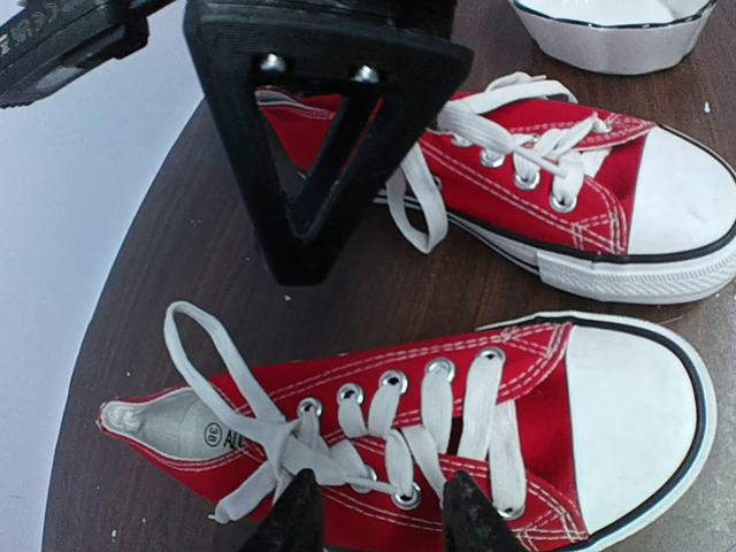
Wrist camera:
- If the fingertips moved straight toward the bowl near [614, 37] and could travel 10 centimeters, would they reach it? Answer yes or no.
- No
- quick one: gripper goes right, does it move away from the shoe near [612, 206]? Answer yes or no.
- No
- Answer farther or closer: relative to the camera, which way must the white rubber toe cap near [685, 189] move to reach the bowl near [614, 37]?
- Farther
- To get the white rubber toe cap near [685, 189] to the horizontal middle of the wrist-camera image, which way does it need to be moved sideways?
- Left
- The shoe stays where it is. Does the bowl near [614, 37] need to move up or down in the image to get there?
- Down
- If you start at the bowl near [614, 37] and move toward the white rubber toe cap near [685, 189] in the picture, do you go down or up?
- Down
